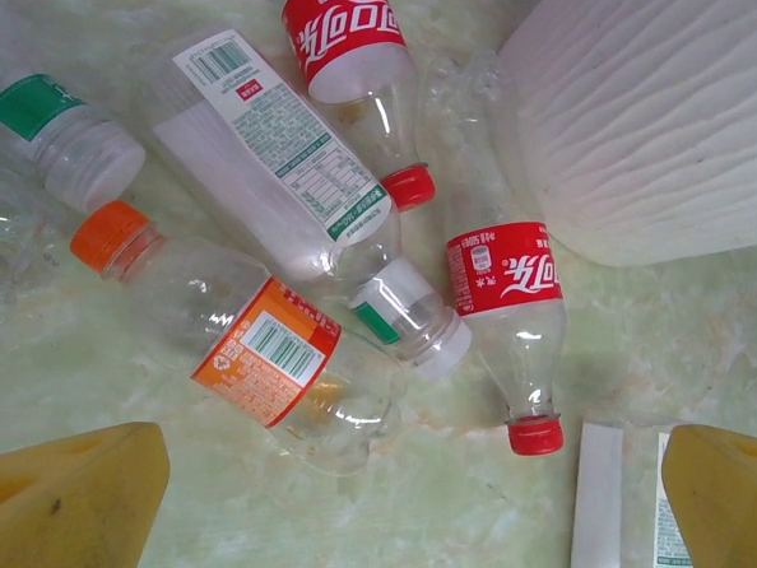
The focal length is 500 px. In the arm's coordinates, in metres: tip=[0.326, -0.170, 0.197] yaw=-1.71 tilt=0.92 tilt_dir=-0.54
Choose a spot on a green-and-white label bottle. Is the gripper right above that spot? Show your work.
Green-and-white label bottle: pixel (398, 310)
Spot straight below the gripper: (267, 417)
Gap right in the picture ≈ 0.062 m
Gap up in the picture ≈ 0.053 m
Picture right, in the arm's axes = (cos(yaw), sin(yaw)) = (cos(-1.71), sin(-1.71)) = (-0.139, -0.990)
Picture up, in the arm's axes = (-sin(yaw), cos(yaw)) = (0.990, -0.139)
Move = gap right · picture right + gap up · picture up = 0.062 · (-0.139, -0.990) + 0.053 · (0.990, -0.139) = (0.044, -0.069) m
Goal = tip + move = (0.326, -0.170) + (0.044, -0.069) = (0.370, -0.239) m
Length of the move = √(0.044² + (-0.069)²) = 0.082 m
Lined up (within 0.02 m)? 0.082 ≥ 0.02, so no
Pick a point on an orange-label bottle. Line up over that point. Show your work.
Orange-label bottle: pixel (255, 352)
Spot straight below the gripper: (267, 417)
Gap right in the picture ≈ -0.010 m
Gap up in the picture ≈ 0.025 m
Picture right, in the arm's axes = (cos(yaw), sin(yaw)) = (cos(-1.71), sin(-1.71)) = (-0.139, -0.990)
Picture up, in the arm's axes = (-sin(yaw), cos(yaw)) = (0.990, -0.139)
Move = gap right · picture right + gap up · picture up = -0.010 · (-0.139, -0.990) + 0.025 · (0.990, -0.139) = (0.026, 0.006) m
Goal = tip + move = (0.326, -0.170) + (0.026, 0.006) = (0.352, -0.164) m
Length of the move = √(0.026² + 0.006²) = 0.027 m
Lined up before moving (within 0.02 m)? 0.027 ≥ 0.02, so no
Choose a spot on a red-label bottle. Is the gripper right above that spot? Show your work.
Red-label bottle: pixel (510, 326)
Spot straight below the gripper: (267, 417)
Gap right in the picture ≈ 0.124 m
Gap up in the picture ≈ 0.049 m
Picture right, in the arm's axes = (cos(yaw), sin(yaw)) = (cos(-1.71), sin(-1.71)) = (-0.139, -0.990)
Picture up, in the arm's axes = (-sin(yaw), cos(yaw)) = (0.990, -0.139)
Move = gap right · picture right + gap up · picture up = 0.124 · (-0.139, -0.990) + 0.049 · (0.990, -0.139) = (0.031, -0.130) m
Goal = tip + move = (0.326, -0.170) + (0.031, -0.130) = (0.357, -0.300) m
Length of the move = √(0.031² + (-0.130)²) = 0.134 m
Lined up (within 0.02 m)? 0.134 ≥ 0.02, so no
